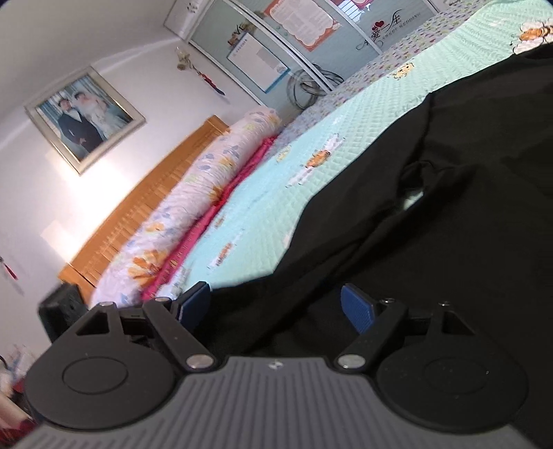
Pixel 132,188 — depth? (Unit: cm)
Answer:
155.4
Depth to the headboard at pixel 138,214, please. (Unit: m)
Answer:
1.447
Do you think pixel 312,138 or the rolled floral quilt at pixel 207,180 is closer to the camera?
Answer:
pixel 312,138
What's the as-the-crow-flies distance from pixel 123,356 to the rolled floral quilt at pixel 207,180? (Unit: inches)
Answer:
52.4
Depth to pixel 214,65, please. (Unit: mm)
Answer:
2338
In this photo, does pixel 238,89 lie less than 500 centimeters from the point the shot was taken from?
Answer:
Yes.
